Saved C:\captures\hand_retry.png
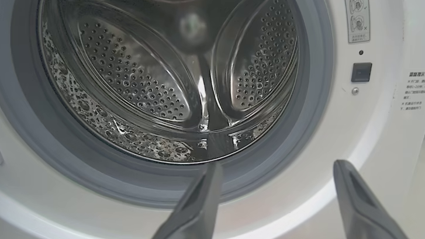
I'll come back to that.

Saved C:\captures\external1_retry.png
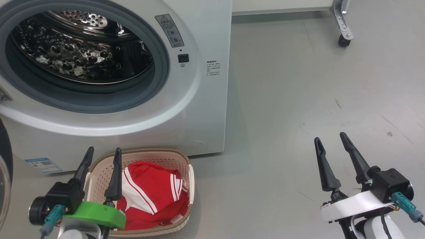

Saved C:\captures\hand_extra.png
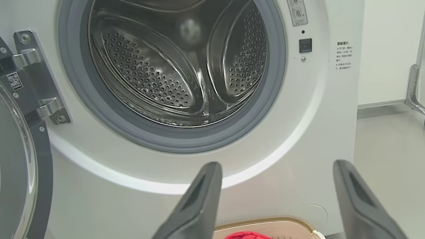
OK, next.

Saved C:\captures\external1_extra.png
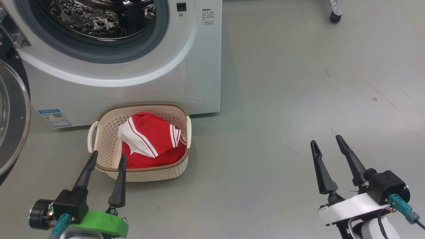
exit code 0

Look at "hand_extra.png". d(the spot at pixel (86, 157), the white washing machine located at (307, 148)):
14.2 in.
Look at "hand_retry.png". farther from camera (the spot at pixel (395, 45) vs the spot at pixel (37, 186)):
The spot at pixel (37, 186).
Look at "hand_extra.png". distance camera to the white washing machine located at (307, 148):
19.0 in.
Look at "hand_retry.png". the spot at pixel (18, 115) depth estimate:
11.6 in.
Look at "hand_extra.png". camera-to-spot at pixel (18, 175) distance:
13.2 in.
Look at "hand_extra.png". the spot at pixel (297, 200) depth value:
21.4 in.
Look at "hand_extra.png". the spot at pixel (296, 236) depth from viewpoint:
20.2 in.
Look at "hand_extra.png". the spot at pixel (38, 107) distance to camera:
16.9 in.
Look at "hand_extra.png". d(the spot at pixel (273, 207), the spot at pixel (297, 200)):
1.9 in.
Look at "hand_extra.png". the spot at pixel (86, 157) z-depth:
19.3 in.
